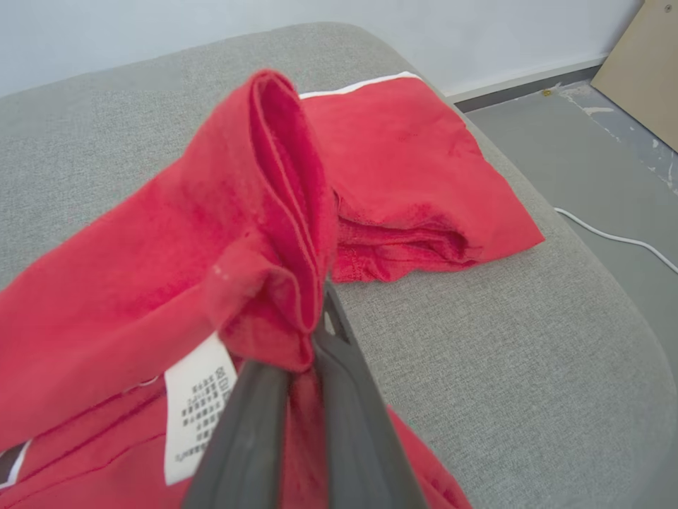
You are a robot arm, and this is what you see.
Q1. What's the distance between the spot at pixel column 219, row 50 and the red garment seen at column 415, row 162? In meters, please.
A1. 0.267

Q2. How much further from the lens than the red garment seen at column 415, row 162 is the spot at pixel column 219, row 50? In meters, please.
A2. 0.139

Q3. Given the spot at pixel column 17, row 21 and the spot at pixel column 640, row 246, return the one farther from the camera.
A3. spot at pixel column 640, row 246

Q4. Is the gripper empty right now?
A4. No, it is pinching a piece of red fabric.

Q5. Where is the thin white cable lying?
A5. The white cable is on the grey floor, next to the rounded grey surface.

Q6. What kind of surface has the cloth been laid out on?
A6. A grey, fabric-like surface with rounded corners

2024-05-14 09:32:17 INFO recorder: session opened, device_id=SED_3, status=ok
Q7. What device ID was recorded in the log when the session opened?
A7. SED_3

